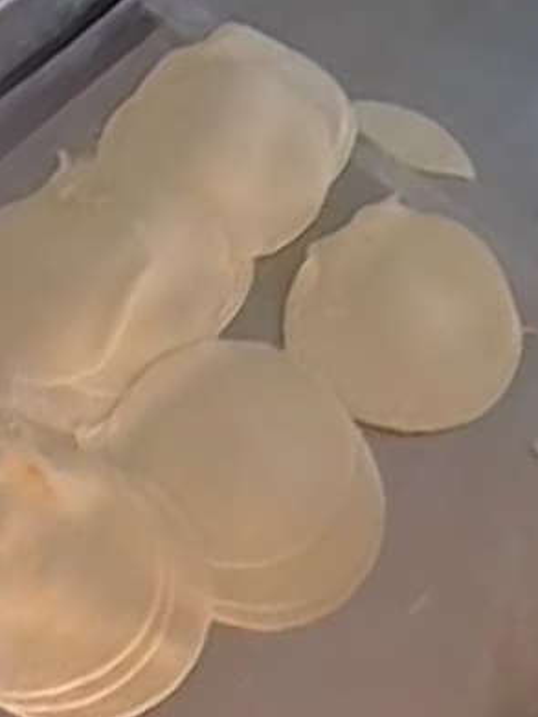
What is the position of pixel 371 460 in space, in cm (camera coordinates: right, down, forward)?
(3.8, 3.7, 47.6)

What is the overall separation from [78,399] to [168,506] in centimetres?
5.2

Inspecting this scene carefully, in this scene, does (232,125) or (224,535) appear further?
(232,125)

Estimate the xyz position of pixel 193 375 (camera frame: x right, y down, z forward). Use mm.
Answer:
(-29, 6, 481)

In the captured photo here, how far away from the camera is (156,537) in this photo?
0.453 m

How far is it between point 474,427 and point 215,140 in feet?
0.511

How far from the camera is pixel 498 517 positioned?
47.6 centimetres

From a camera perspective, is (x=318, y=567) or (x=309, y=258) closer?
(x=318, y=567)

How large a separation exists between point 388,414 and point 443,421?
0.84 inches

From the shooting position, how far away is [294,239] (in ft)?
1.690

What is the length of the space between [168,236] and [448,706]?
201 millimetres

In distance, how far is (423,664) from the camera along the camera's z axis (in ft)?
1.475

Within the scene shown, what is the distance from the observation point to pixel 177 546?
0.453 metres

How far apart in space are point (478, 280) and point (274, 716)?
18.8cm

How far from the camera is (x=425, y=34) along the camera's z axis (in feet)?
1.887

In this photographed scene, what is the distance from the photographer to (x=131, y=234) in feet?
1.623

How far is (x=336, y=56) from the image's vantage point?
570 mm

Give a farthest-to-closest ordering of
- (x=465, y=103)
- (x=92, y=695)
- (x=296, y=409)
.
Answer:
(x=465, y=103)
(x=296, y=409)
(x=92, y=695)

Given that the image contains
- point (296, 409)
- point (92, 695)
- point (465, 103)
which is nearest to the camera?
point (92, 695)

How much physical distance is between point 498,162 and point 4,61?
0.719 ft

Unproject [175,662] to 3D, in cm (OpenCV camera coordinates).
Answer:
(-3.2, 10.3, 44.1)

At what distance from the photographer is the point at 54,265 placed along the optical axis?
0.488 metres

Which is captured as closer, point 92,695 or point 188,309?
point 92,695
